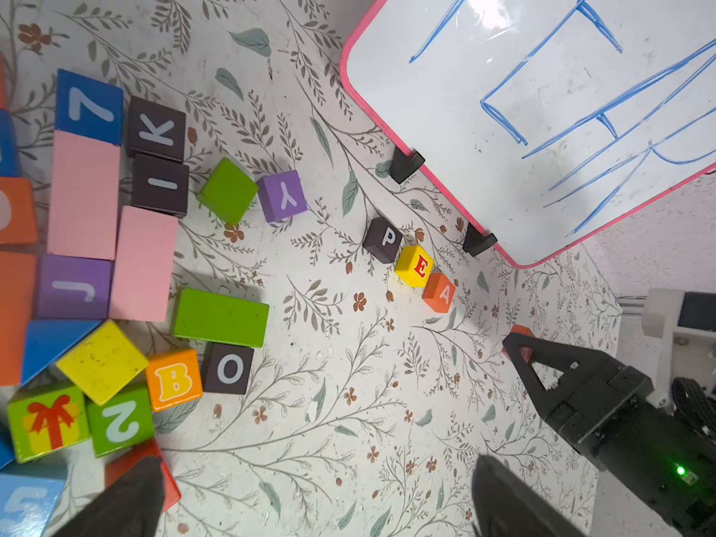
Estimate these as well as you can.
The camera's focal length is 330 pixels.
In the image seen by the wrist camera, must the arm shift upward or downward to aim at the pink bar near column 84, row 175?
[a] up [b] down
a

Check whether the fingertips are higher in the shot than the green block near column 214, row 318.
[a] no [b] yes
a

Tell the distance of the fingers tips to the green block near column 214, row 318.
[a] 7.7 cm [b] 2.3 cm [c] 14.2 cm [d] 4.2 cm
c

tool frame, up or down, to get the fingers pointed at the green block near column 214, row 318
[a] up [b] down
b

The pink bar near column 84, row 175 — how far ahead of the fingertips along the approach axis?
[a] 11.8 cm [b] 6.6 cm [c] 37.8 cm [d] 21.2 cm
a

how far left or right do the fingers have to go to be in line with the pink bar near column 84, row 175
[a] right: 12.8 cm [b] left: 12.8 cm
b

